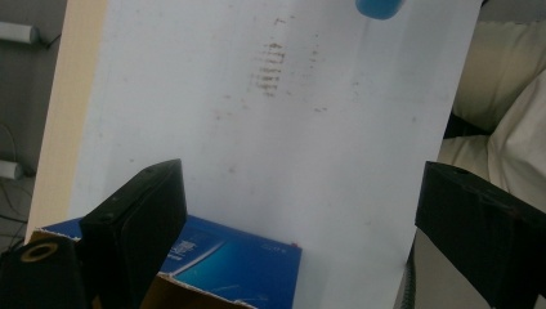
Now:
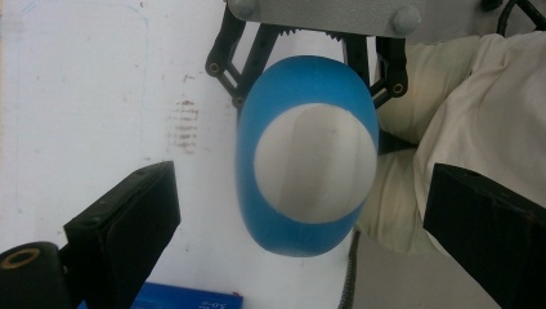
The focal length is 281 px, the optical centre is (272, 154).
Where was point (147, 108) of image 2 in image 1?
[234, 47]
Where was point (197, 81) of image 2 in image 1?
[288, 25]
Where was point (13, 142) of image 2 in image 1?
[105, 69]
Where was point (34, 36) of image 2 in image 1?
out of view
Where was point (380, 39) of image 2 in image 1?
moved
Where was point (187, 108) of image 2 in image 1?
[274, 51]
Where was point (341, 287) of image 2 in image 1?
[408, 253]
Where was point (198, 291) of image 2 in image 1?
[258, 236]
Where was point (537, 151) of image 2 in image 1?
out of view
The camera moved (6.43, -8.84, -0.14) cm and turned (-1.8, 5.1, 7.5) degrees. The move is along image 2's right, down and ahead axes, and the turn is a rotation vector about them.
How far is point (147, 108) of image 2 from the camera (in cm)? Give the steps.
Match in image 1: (234, 47)
Lens distortion: small
Without the rotation = (234, 47) rotated by (1.8, -5.1, -7.5) degrees = (193, 42)
Parallax in y = 42 - 108 = -66 px
Pixels from centre = 42 - 154 = -112 px
Depth = (focal length · move down - pixels from centre · move ahead) / parallax = (281 · (-8.84) - (-112) · (-0.14)) / (-66) = (-2484.04 - 15.68) / (-66) = -2499.72 / (-66) = 37.9 cm
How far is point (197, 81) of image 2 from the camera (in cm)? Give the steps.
Match in image 1: (288, 25)
Lens distortion: small
Without the rotation = (288, 25) rotated by (1.8, -5.1, -7.5) degrees = (245, 15)
Parallax in y = 15 - 81 = -66 px
Pixels from centre = 15 - 154 = -139 px
Depth = (focal length · move down - pixels from centre · move ahead) / parallax = (281 · (-8.84) - (-139) · (-0.14)) / (-66) = (-2484.04 - 19.46) / (-66) = -2503.5 / (-66) = 37.9 cm
